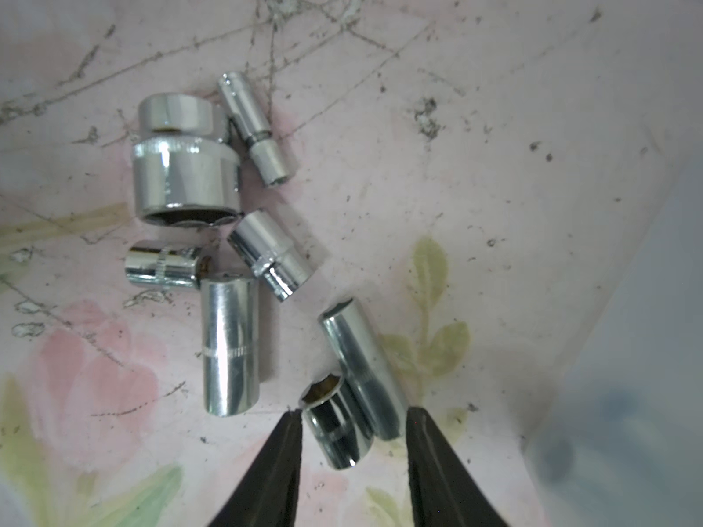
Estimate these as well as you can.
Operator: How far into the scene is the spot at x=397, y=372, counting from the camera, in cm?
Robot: 11.9 centimetres.
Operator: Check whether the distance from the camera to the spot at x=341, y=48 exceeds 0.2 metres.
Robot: No.
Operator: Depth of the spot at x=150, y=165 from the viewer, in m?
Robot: 0.084 metres.
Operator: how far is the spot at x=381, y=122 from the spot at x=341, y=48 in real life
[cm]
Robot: 2.8 centimetres.
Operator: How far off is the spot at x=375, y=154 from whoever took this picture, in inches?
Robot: 4.3 inches.
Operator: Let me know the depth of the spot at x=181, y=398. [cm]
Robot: 12.7 centimetres.
